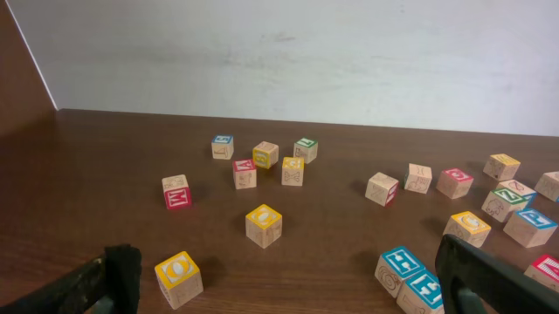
<question>Please report the distance between the lens and the point at (x=243, y=237). In cm, please. Answer in JSON.</question>
<answer>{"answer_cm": 34.3}</answer>
<question>Depth reading at the yellow block at (x=179, y=278)? In cm, please. Answer in JSON.</question>
<answer>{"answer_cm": 25.1}</answer>
<question>Is the point at (x=308, y=164) more in the foreground than the point at (x=132, y=215)? Answer in JSON.</question>
<answer>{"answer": false}</answer>
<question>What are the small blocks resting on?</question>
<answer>The blocks are resting on a dark brown wooden surface.</answer>
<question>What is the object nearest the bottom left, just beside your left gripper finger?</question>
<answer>A wooden block with a yellow face</answer>
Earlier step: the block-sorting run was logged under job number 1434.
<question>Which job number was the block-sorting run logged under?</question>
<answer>Job number 1434</answer>
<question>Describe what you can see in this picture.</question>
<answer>Many small wooden blocks with red, yellow, blue and green painted faces are scattered on a dark brown wooden surface in front of a pale wall, with dark gripper fingers at the lower left and right edges.</answer>
